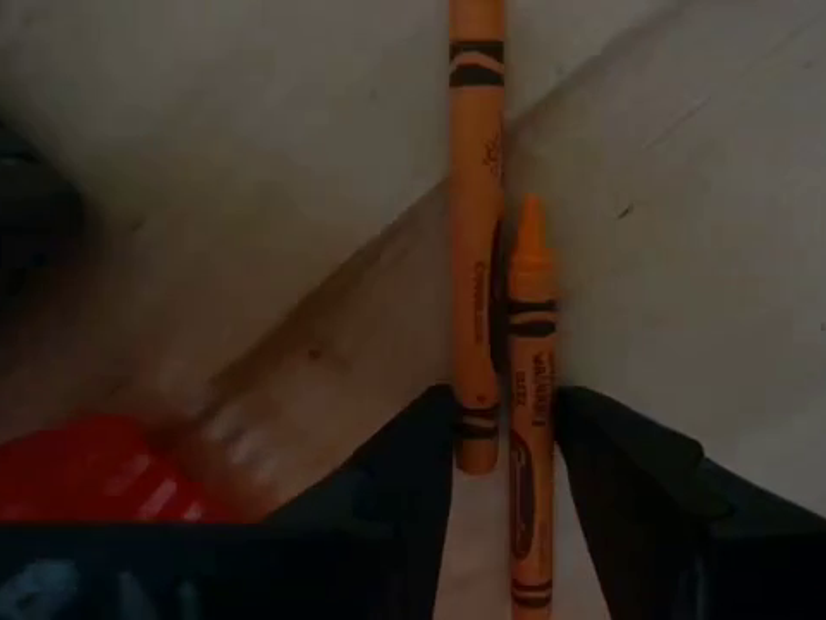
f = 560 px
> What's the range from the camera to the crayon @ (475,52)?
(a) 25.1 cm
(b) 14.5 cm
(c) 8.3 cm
(c)
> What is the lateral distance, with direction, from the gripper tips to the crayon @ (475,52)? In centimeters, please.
0.9 cm to the left.
